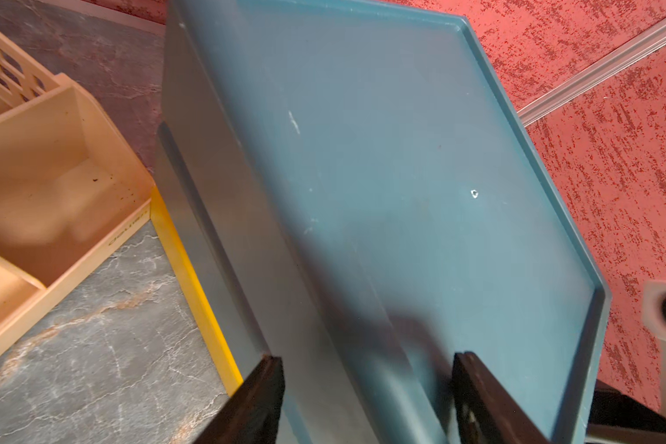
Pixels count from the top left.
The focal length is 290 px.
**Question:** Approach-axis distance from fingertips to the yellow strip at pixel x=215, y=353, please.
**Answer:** around 93 millimetres

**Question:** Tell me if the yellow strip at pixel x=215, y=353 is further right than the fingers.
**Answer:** no

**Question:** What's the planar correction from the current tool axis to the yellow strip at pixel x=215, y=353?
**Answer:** left 119 millimetres, then down 116 millimetres

